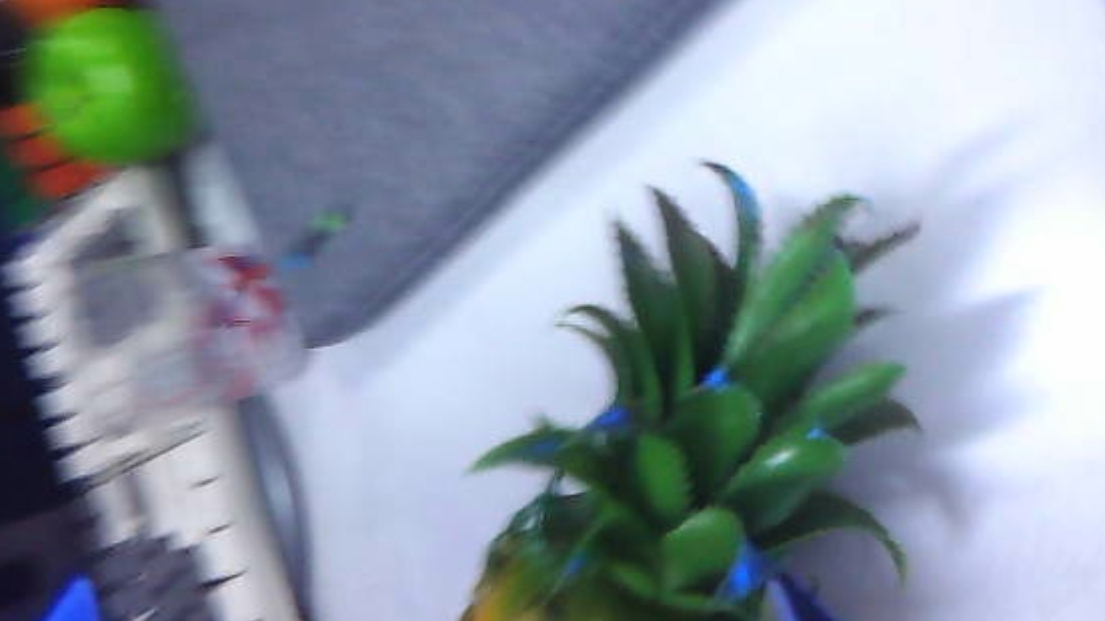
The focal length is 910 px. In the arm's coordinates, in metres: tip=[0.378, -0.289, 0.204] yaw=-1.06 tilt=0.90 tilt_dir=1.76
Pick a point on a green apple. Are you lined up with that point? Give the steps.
Green apple: pixel (111, 91)
Where the gripper would land, going straight down: (1064, 284)
Offset right in the picture ~ -0.395 m
Offset up in the picture ~ 0.006 m
Picture right, in the arm's axes = (cos(yaw), sin(yaw)) = (cos(-1.06), sin(-1.06)) = (0.489, -0.872)
Picture up, in the arm's axes = (-sin(yaw), cos(yaw)) = (0.872, 0.489)
Move = offset right * picture right + offset up * picture up = -0.395 * (0.489, -0.872) + 0.006 * (0.872, 0.489) = (-0.188, 0.347) m
New position = tip + move = (0.378, -0.289) + (-0.188, 0.347) = (0.190, 0.058) m
Length of the move = sqrt((-0.188)**2 + 0.347**2) = 0.395 m
Lined up (within 0.02 m)? 0.395 >= 0.02, so no
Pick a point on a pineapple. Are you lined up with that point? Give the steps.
Pineapple: pixel (621, 589)
Where the gripper would land, going straight down: (1064, 284)
Offset right in the picture ~ -0.056 m
Offset up in the picture ~ -0.077 m
Picture right, in the arm's axes = (cos(yaw), sin(yaw)) = (cos(-1.06), sin(-1.06)) = (0.489, -0.872)
Picture up, in the arm's axes = (-sin(yaw), cos(yaw)) = (0.872, 0.489)
Move = offset right * picture right + offset up * picture up = -0.056 * (0.489, -0.872) + (-0.077) * (0.872, 0.489) = (-0.095, 0.011) m
New position = tip + move = (0.378, -0.289) + (-0.095, 0.011) = (0.283, -0.278) m
Length of the move = sqrt((-0.095)**2 + 0.011**2) = 0.096 m
Lined up (within 0.02 m)? 0.096 >= 0.02, so no
